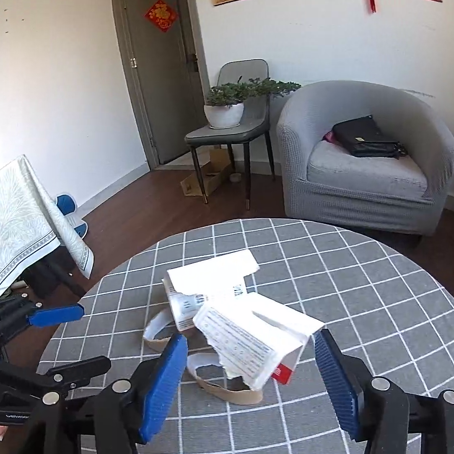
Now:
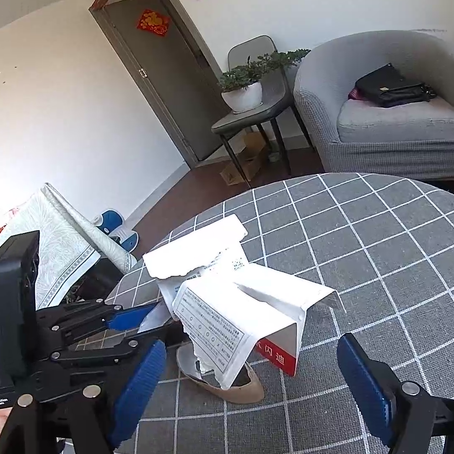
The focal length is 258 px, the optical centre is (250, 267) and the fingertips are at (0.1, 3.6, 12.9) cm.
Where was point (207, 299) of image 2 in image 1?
[231, 318]
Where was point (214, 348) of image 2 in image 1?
[242, 360]
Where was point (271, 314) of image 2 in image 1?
[285, 336]
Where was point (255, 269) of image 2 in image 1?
[259, 298]
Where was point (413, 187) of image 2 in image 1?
[380, 249]
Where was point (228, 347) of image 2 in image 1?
[258, 359]
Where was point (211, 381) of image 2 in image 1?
[232, 385]
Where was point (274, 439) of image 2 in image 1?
[273, 432]
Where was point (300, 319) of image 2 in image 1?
[303, 342]
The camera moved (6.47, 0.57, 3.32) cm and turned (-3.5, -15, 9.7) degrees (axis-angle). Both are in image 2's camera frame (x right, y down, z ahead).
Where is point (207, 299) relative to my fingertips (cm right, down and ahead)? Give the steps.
Match in image 1: (231, 318)
Lens distortion: small
Corrected for the turn = (231, 318) rotated by (3.5, 15, -9.7) degrees = (306, 299)
Shift in x = 306 − 207 = 99 px
Pixels from centre = 306 − 250 = 56 px
Depth = (focal length × move right − pixels from centre × move ahead) / shift = (258 × 6.47 − 56 × 3.32) / 99 = (1669.26 − 185.92) / 99 = 1483.34 / 99 = 15.0 cm
Right of the camera = (x − centre x) × depth / focal length = (207 − 250) × 15.0 / 258 = -2.5 cm
Down from the camera = (y − centre y) × depth / focal length = (299 − 267) × 15.0 / 258 = 1.9 cm
Offset = (right, down, depth) − fingertips = (-2.5, 1.9, 15.0) − (0.1, 3.6, 12.9) = (-2.6, -1.7, 2.1) cm
Between the fingers? no
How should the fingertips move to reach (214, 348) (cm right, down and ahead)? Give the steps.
Match in image 1: (242, 360)
Lens distortion: small
Corrected for the turn = (242, 360) rotated by (3.5, 15, -9.7) degrees = (325, 340)
Shift in x = 325 − 214 = 111 px
Pixels from centre = 325 − 250 = 75 px
Depth = (focal length × move right − pixels from centre × move ahead) / shift = (258 × 6.47 − 75 × 3.32) / 111 = (1669.26 − 249) / 111 = 1420.26 / 111 = 12.8 cm
Right of the camera ≈ -1.9 cm
Down from the camera ≈ 4.2 cm
Offset = (right, down, depth) − fingertips = (-1.9, 4.2, 12.8) − (0.1, 3.6, 12.9) = (-2.0, 0.6, -0.1) cm
Between the fingers? yes
